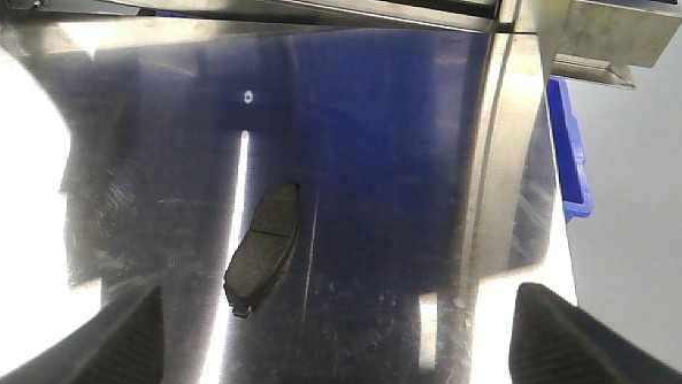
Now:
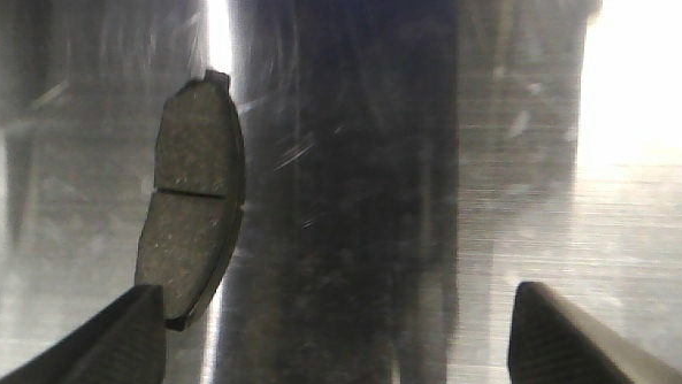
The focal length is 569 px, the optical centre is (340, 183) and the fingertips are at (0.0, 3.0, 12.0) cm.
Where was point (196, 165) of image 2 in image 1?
[276, 219]
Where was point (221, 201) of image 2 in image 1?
[288, 237]
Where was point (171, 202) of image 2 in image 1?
[257, 236]
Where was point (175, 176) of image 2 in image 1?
[263, 224]
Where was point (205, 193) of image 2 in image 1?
[277, 233]
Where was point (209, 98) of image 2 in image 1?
[291, 189]
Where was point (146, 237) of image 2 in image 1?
[238, 253]
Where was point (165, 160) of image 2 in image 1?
[259, 216]
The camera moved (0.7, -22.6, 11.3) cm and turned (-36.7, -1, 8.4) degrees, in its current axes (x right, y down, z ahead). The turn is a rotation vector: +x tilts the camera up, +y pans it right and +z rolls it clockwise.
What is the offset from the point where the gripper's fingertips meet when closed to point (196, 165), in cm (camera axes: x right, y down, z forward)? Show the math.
Match in image 1: (276, 219)
Lens distortion: small
With the camera's turn undone = (276, 219) rotated by (36.7, 1, -8.4) degrees = (252, -174)
Parallax in y = -174 − 165 = -339 px
Pixels from centre = -174 − 183 = -357 px
Depth = (focal length × move down − pixels from centre × move ahead) ÷ parallax = (569 × (-22.6) − (-357) × 11.3) ÷ (-339) = (-12859.4 − (-4034.1)) ÷ (-339) = -8825.3 ÷ (-339) = 26.0 cm
Right of the camera = (x − centre x) × depth ÷ focal length = (196 − 340) × 26.0 ÷ 569 = -6.6 cm
Down from the camera = (y − centre y) × depth ÷ focal length = (165 − 183) × 26.0 ÷ 569 = -0.8 cm
From the fingertips = (right, down, depth) − fingertips = (-6.6, -0.8, 26.0) − (0.0, 3.0, 12.0) = (-6.6, -3.8, 14.0) cm
Between the fingers? no
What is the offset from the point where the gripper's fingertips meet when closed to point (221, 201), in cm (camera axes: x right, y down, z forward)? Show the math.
Match in image 1: (288, 237)
Lens distortion: small
With the camera's turn undone = (288, 237) rotated by (36.7, 1, -8.4) degrees = (270, -153)
Parallax in y = -153 − 201 = -354 px
Pixels from centre = -153 − 183 = -336 px
Depth = (focal length × move down − pixels from centre × move ahead) ÷ parallax = (569 × (-22.6) − (-336) × 11.3) ÷ (-354) = (-12859.4 − (-3796.8)) ÷ (-354) = -9062.6 ÷ (-354) = 25.6 cm
Right of the camera = (x − centre x) × depth ÷ focal length = (221 − 340) × 25.6 ÷ 569 = -5.4 cm
Down from the camera = (y − centre y) × depth ÷ focal length = (201 − 183) × 25.6 ÷ 569 = 0.8 cm
From the fingertips = (right, down, depth) − fingertips = (-5.4, 0.8, 25.6) − (0.0, 3.0, 12.0) = (-5.4, -2.2, 13.6) cm
Between the fingers? no
